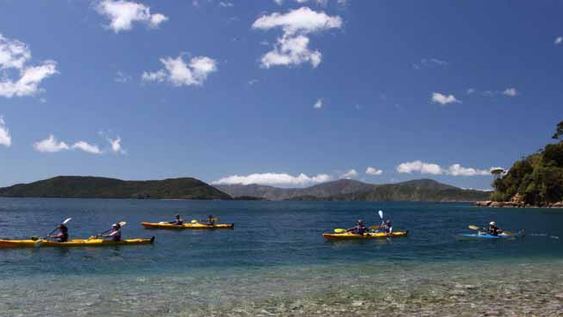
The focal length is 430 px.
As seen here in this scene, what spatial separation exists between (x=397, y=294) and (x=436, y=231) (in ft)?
143

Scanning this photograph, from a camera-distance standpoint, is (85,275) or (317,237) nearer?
(85,275)

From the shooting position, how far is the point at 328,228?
66.3 meters

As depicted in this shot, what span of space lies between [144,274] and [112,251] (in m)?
11.6

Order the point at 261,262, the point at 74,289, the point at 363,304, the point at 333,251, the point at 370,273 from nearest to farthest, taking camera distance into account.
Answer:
the point at 363,304, the point at 74,289, the point at 370,273, the point at 261,262, the point at 333,251

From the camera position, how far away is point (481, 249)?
1355 inches

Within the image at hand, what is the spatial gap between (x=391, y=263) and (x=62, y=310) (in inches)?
719

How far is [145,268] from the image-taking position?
25088 millimetres

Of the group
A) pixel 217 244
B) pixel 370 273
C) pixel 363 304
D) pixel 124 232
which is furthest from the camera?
pixel 124 232

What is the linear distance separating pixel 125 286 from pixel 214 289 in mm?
4232

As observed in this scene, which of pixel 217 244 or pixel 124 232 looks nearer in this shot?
pixel 217 244

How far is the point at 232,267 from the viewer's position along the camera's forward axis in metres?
25.6

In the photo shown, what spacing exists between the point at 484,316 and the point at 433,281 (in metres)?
7.06

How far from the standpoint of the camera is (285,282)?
19.8 meters

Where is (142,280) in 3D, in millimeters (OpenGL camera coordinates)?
(-6669, -5871, -21045)

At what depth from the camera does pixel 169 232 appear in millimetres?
53638

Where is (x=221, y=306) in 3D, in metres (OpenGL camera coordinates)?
(-2.10, -5.18, -15.17)

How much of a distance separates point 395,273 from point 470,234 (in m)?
25.6

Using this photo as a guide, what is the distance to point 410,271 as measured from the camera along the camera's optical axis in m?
22.9

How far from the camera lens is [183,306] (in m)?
15.3

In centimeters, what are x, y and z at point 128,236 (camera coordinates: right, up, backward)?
(-1777, -917, -5109)

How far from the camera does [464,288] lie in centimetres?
1747

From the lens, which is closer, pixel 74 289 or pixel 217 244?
pixel 74 289
